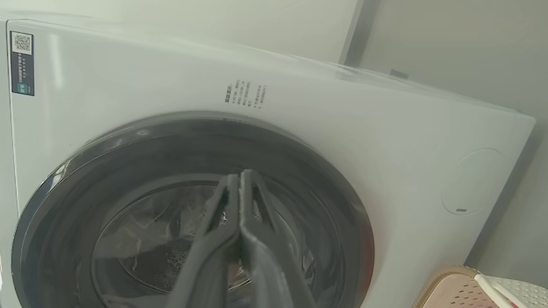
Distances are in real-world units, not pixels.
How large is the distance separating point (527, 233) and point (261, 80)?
0.443 m

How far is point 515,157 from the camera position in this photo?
491mm

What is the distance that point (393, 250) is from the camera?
49.7 cm

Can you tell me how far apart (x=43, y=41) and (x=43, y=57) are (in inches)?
0.56

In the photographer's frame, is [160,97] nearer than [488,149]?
Yes

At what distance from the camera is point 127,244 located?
451mm

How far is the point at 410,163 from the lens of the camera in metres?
0.441

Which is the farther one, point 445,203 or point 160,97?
point 445,203

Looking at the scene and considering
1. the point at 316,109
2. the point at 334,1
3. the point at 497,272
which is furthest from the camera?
the point at 334,1

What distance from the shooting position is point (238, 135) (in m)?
0.334

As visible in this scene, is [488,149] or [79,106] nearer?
[79,106]

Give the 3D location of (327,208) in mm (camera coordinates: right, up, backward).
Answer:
(64, -67, -408)

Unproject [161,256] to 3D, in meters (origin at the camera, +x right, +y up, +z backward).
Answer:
(-0.177, -0.161, -0.491)

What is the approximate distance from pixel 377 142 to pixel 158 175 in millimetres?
264

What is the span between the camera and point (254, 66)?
0.338 metres

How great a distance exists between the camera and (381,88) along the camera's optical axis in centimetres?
38.9

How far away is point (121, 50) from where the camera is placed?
0.965 feet

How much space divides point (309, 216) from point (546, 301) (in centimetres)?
28.5

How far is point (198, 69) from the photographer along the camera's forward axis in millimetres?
323

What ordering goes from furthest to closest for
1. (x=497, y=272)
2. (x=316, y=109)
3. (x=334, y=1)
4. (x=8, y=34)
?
1. (x=334, y=1)
2. (x=497, y=272)
3. (x=316, y=109)
4. (x=8, y=34)

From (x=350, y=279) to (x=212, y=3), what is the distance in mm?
698

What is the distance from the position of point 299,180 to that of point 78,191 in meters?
0.245

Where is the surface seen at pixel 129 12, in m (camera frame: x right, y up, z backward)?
(-0.356, 0.347, -0.755)
